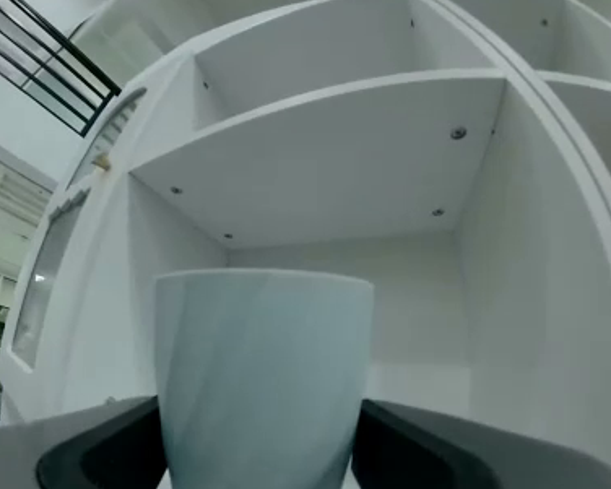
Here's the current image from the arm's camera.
viewer distance to the spot at (369, 156):
24.5 cm
viewer distance to the spot at (382, 199):
30.0 cm
viewer distance to the pale blue cup near (260, 428):
4.8 cm
viewer distance to the spot at (229, 72):
43.3 cm
viewer distance to the spot at (242, 95):
47.8 cm
viewer distance to the spot at (429, 402):
25.9 cm
the spot at (335, 413) observed depth:
5.7 cm
the spot at (472, 317) depth (from camera):
27.2 cm
